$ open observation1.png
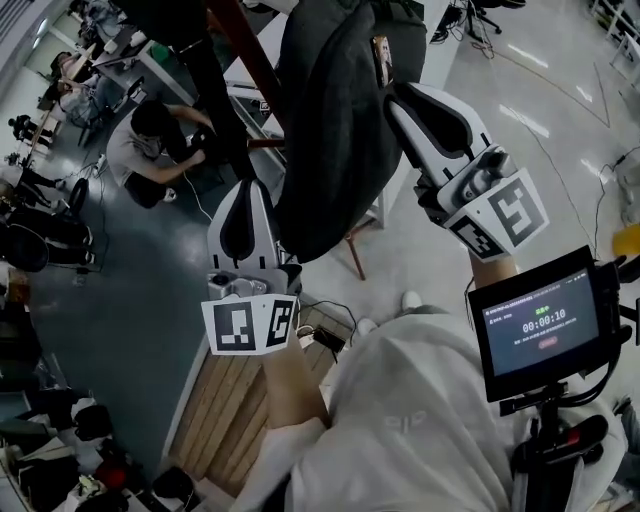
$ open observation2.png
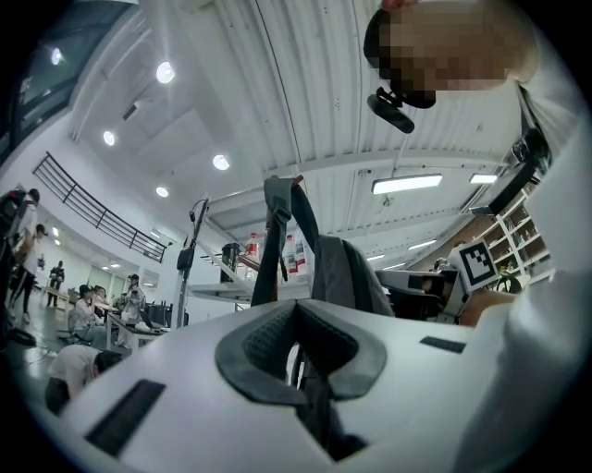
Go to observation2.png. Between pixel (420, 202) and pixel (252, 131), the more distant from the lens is pixel (420, 202).
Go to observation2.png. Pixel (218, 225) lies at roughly 831 mm from the camera.
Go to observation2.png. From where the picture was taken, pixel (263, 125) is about 1128 mm away.
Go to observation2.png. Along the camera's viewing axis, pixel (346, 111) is 1058 mm out.
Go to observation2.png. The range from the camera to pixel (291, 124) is 1161 mm.
